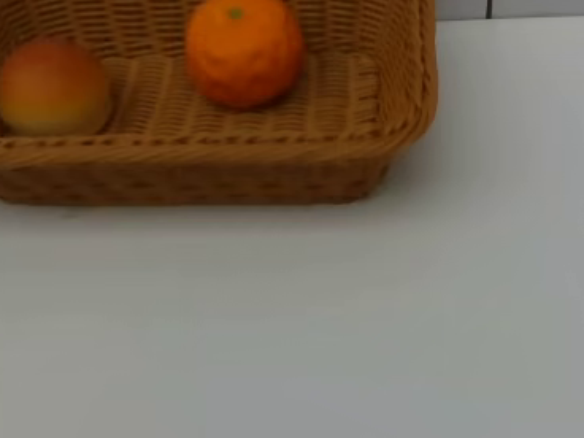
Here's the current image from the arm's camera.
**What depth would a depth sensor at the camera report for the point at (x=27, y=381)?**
That's 48.0 centimeters.

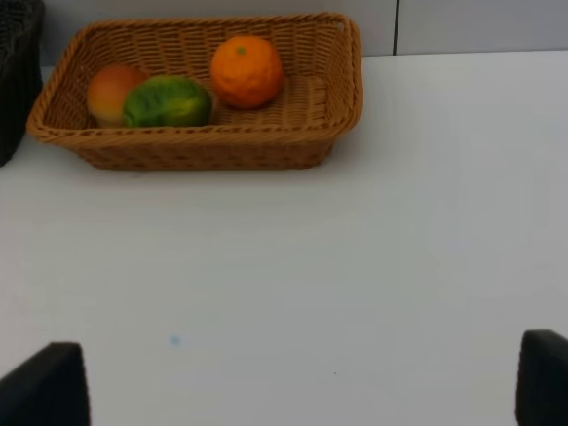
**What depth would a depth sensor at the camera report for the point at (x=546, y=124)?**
That's 56.5 centimeters.

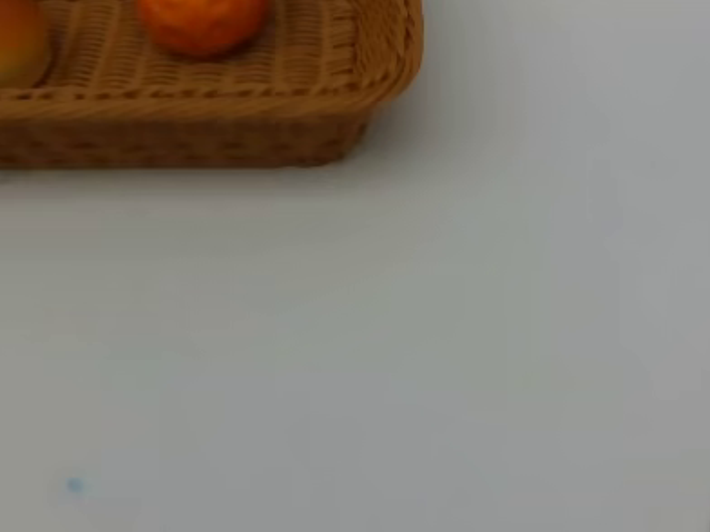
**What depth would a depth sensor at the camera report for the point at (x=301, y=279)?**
That's 50.1 centimeters.

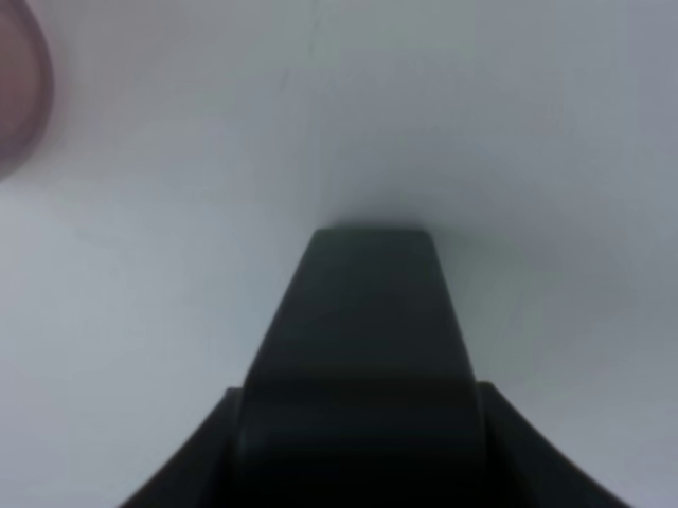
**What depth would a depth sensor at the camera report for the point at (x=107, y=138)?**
That's 18.6 centimeters.

